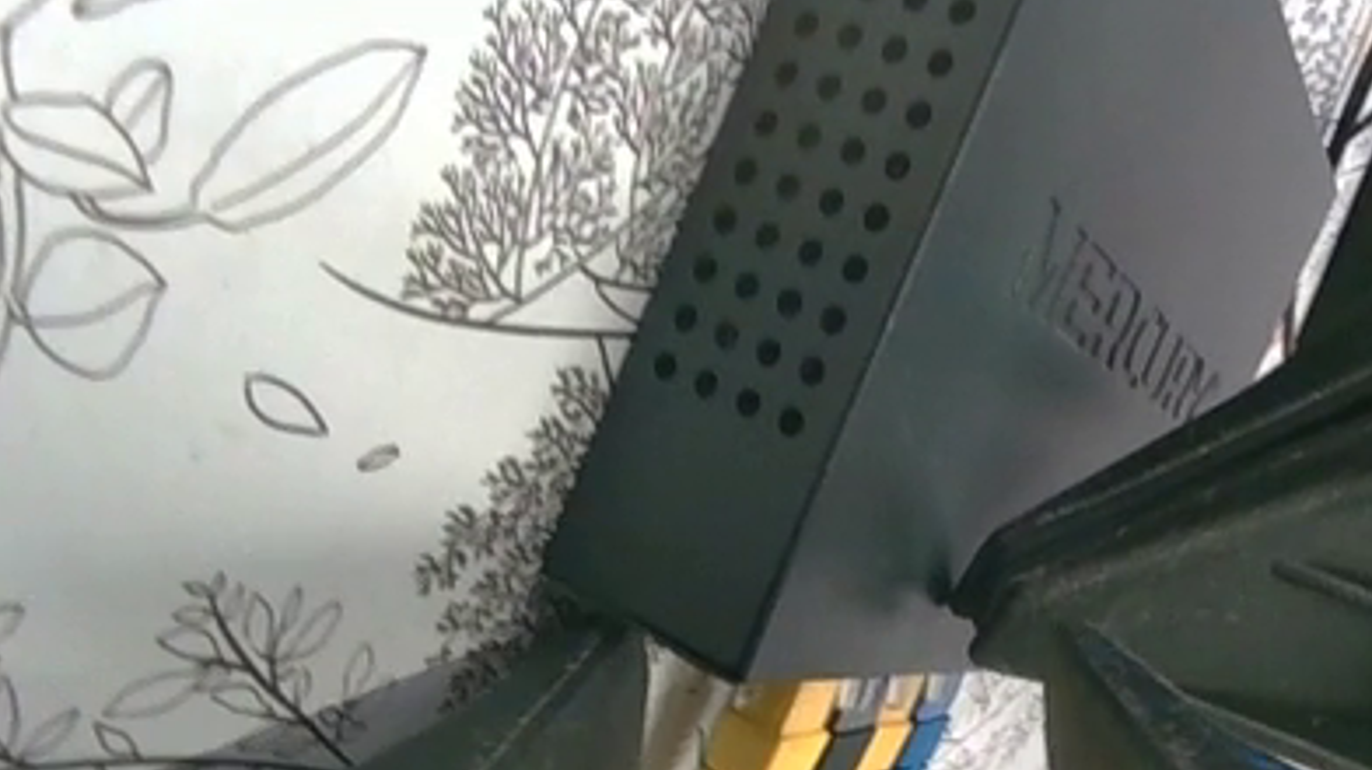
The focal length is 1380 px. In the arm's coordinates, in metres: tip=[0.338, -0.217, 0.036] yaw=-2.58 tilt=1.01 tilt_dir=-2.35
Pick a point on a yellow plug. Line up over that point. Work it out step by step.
Yellow plug: pixel (761, 757)
Where the gripper would land: (834, 648)
Offset right in the picture ≈ -0.003 m
Offset up in the picture ≈ -0.020 m
Picture right, in the arm's axes = (cos(yaw), sin(yaw)) = (cos(-2.58), sin(-2.58)) = (-0.846, -0.533)
Picture up, in the arm's axes = (-sin(yaw), cos(yaw)) = (0.533, -0.846)
Move = offset right × picture right + offset up × picture up = -0.003 × (-0.846, -0.533) + (-0.020) × (0.533, -0.846) = (-0.008, 0.019) m
New position = tip + move = (0.338, -0.217) + (-0.008, 0.019) = (0.330, -0.198) m
Length of the move = √((-0.008)² + 0.019²) = 0.021 m
Lined up already (within 0.02 m)? 0.021 ≥ 0.02, so no
